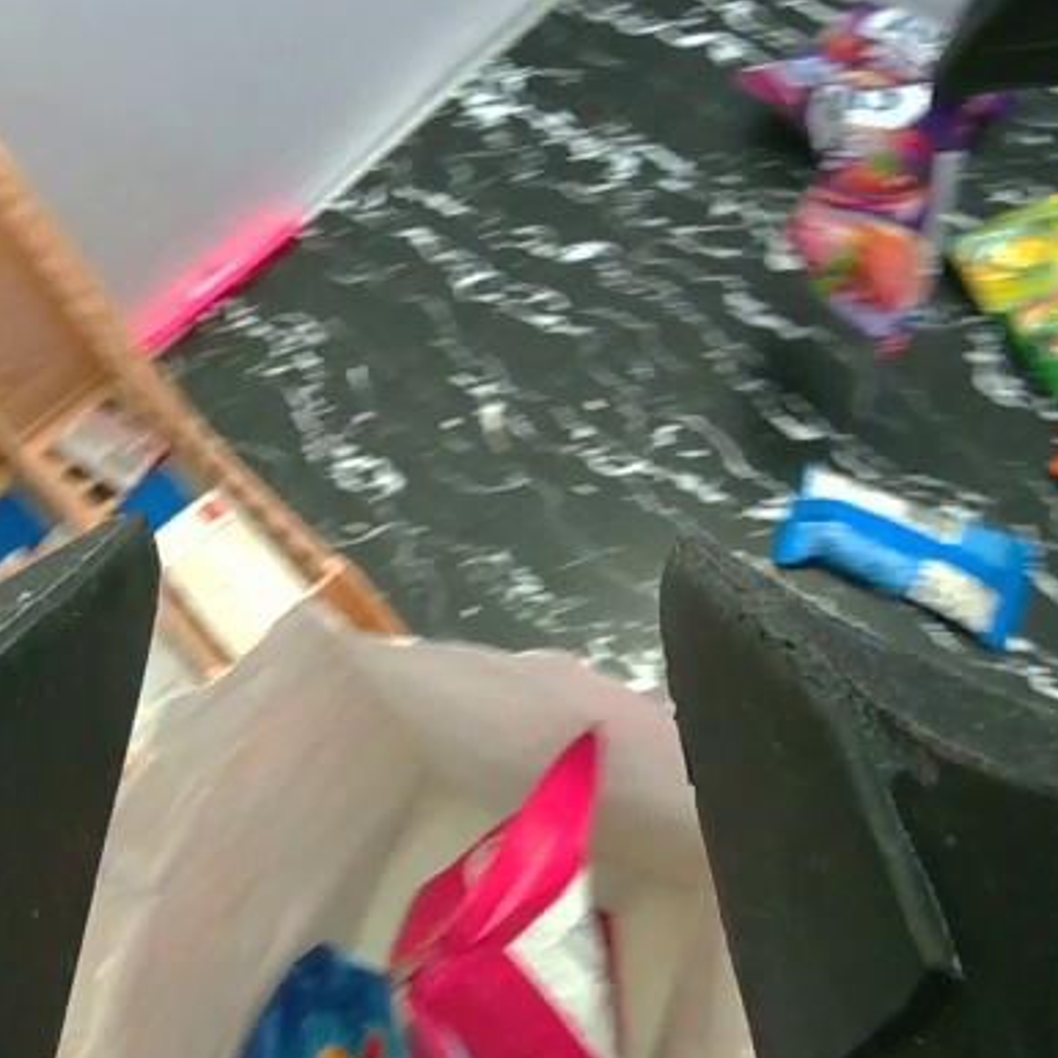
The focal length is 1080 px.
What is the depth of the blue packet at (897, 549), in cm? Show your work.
Physical span ≈ 12.9 cm
Endpoints: (792, 508), (1025, 600)
Span in pixels = √((1025 − 792)² + (600 − 508)²) = 251 px
Distance from the camera = focal length × physical span ÷ span in pixels = 1080 × 12.9 ÷ 251 = 55.5 cm
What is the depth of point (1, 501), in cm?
67.2
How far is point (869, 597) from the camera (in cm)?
59.5
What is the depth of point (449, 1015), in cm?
30.5
